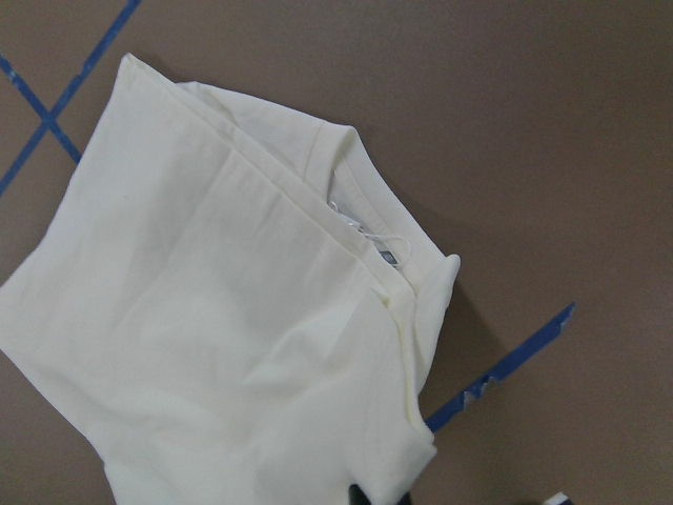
nearest pick (the spot at <405, 190>, the spot at <87, 301>): spot at <405, 190>
3D dist the spot at <405, 190> to the spot at <303, 394> (inches): 5.9
the spot at <51, 306> observed depth (inches): 16.6
the spot at <303, 394> camera range (inches): 12.4
